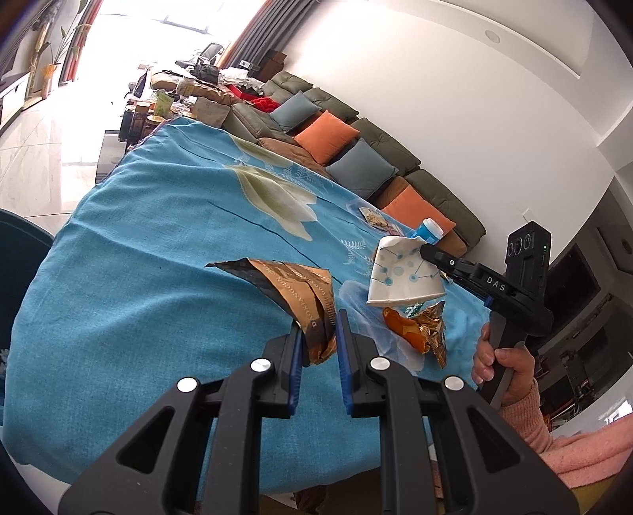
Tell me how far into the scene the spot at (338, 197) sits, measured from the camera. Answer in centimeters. 46.7 centimeters.
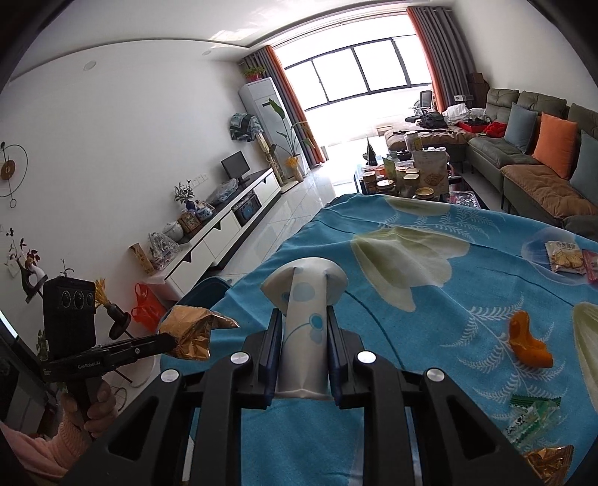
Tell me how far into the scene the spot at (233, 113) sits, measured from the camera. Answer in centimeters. 273.2 centimeters.
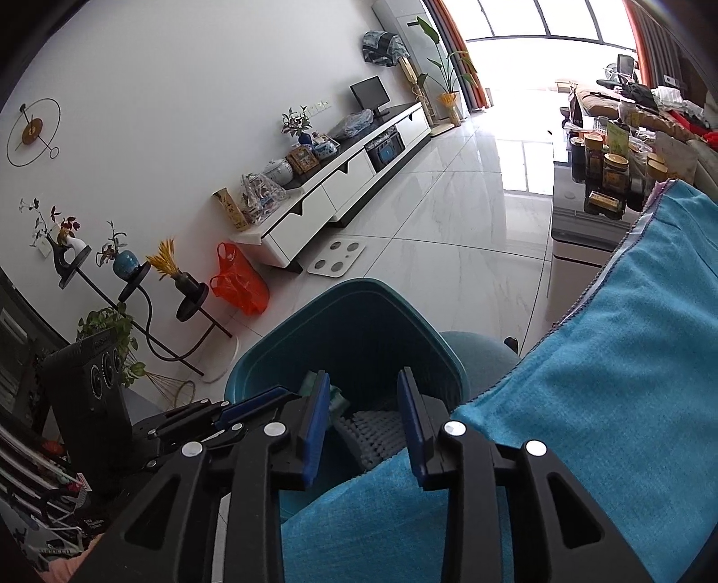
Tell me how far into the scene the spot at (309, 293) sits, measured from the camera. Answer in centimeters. 143.6 centimeters.
